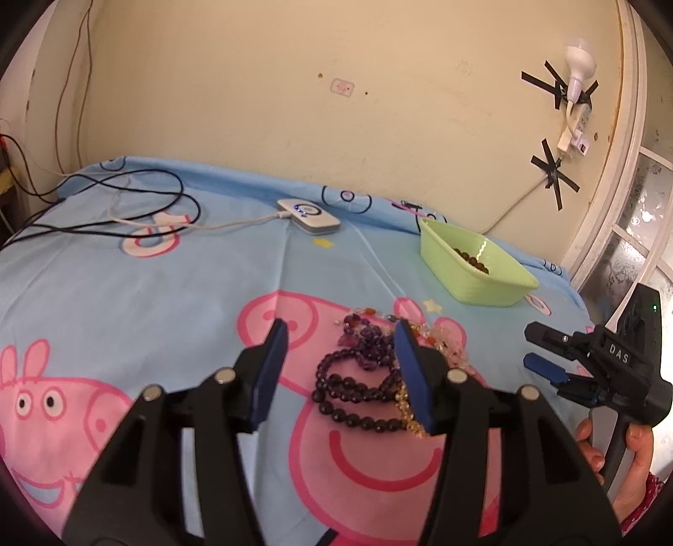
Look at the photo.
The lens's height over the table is 153 millimetres.
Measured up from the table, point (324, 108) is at 161 millimetres.
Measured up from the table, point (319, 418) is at 0 millimetres.
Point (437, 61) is 313 millimetres above the table.
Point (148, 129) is 89 millimetres above the table.
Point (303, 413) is 0 millimetres above the table.
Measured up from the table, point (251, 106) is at 143 millimetres.
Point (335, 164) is 75 millimetres above the table.
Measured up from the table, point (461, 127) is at 216 millimetres.
